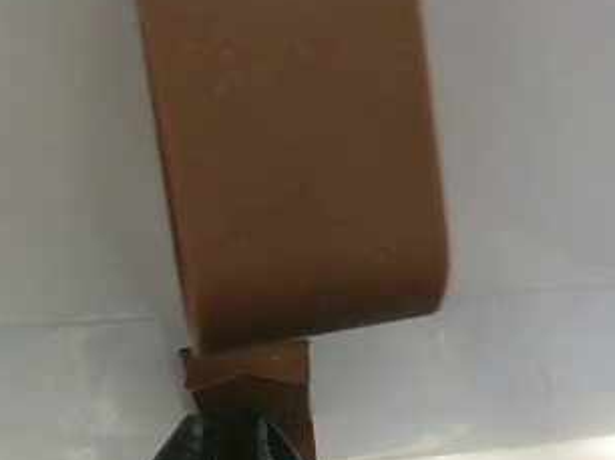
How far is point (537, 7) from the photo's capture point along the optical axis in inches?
3.23

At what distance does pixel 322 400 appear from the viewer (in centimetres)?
14.9

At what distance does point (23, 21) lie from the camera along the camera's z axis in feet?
0.236

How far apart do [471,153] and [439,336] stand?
0.147ft

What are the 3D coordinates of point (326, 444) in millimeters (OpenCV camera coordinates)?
(4, 46, 168)

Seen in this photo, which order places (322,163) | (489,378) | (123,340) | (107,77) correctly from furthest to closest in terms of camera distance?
1. (489,378)
2. (123,340)
3. (107,77)
4. (322,163)

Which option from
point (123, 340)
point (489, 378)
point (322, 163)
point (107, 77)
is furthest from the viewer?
point (489, 378)

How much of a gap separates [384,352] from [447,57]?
0.064 meters

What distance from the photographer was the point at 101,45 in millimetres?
75

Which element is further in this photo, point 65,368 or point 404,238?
point 65,368

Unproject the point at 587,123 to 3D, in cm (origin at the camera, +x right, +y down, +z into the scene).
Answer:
(3.2, -1.2, 9.7)

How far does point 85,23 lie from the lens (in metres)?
0.073

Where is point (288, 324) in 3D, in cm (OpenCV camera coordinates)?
(-0.2, 0.7, 6.1)

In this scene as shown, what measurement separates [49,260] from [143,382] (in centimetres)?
3.9

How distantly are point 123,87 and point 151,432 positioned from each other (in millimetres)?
90

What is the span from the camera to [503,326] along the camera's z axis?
0.136 metres

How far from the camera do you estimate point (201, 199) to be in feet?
0.186

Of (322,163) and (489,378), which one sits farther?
(489,378)

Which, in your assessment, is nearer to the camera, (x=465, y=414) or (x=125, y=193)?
(x=125, y=193)

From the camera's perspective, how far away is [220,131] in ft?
0.187

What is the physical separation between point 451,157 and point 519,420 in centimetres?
9.6

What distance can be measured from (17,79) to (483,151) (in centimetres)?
5.3

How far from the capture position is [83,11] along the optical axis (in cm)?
7.2
